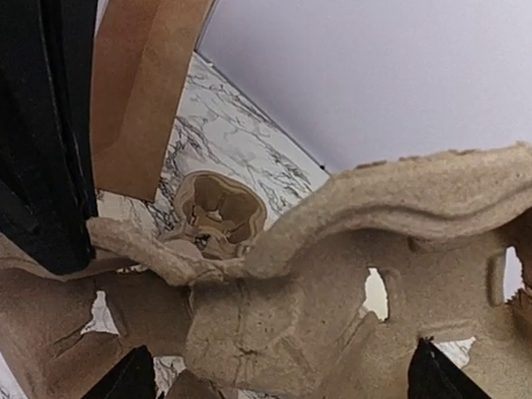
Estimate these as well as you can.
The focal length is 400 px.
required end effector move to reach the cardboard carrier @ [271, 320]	0.3 cm left; 1.2 cm up; 0.7 cm forward.
